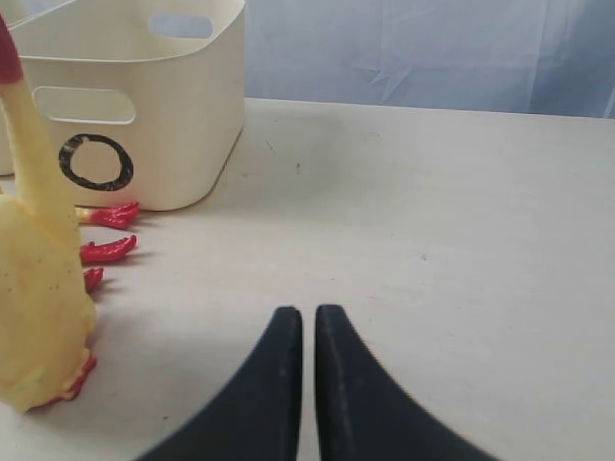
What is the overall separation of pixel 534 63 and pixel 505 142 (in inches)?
7.93

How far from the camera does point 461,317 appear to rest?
1.176 feet

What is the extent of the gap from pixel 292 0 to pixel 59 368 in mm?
602

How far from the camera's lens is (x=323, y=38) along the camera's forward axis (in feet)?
2.41

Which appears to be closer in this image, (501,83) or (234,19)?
(234,19)

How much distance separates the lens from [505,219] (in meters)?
0.45

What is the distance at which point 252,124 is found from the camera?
0.61 metres

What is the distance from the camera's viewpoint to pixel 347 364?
8.9 centimetres

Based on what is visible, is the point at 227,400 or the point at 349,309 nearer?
the point at 227,400

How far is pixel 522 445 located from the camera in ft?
0.93

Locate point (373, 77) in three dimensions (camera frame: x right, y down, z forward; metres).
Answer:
(0.100, -0.232, 0.753)

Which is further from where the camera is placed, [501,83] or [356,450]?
[501,83]

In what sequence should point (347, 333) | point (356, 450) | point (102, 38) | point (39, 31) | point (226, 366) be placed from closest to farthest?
1. point (356, 450)
2. point (347, 333)
3. point (226, 366)
4. point (39, 31)
5. point (102, 38)

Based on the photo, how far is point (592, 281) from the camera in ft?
1.27

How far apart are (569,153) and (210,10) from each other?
0.43 meters

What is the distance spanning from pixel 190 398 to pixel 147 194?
7.56 inches

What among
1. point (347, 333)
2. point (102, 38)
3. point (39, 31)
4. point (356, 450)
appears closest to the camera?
point (356, 450)

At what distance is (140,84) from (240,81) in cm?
19.9

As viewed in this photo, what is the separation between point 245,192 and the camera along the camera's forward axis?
0.49 m

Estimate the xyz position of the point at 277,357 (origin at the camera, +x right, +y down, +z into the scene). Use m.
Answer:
(-0.005, 0.023, 0.092)

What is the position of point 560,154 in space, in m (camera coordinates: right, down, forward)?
(0.278, -0.084, 0.552)

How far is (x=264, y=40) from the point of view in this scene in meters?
0.76

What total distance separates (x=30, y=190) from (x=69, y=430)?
0.14 meters
